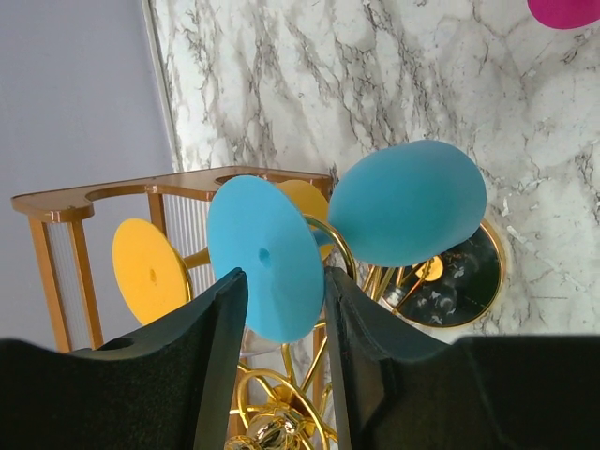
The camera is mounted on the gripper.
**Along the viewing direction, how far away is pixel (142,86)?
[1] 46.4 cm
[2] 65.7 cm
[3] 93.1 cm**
2

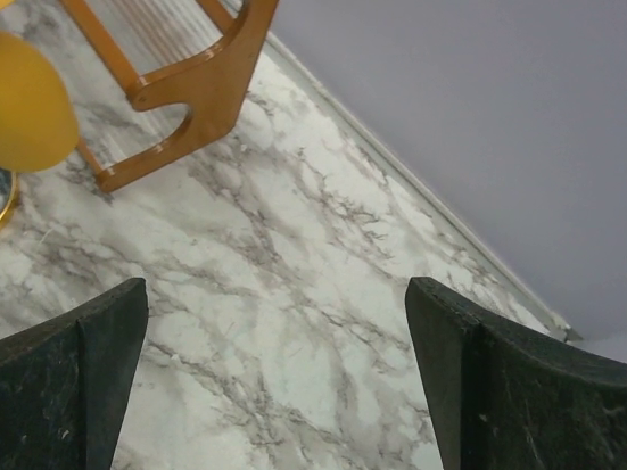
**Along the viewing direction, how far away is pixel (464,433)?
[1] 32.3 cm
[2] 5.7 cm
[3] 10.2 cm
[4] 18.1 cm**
3

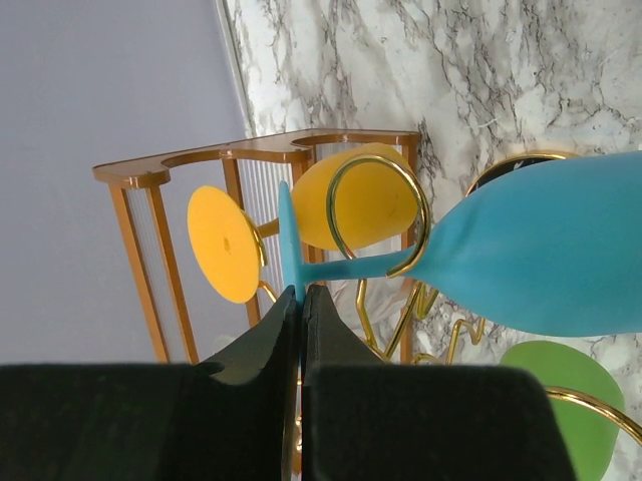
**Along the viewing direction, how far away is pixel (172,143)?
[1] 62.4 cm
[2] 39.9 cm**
1

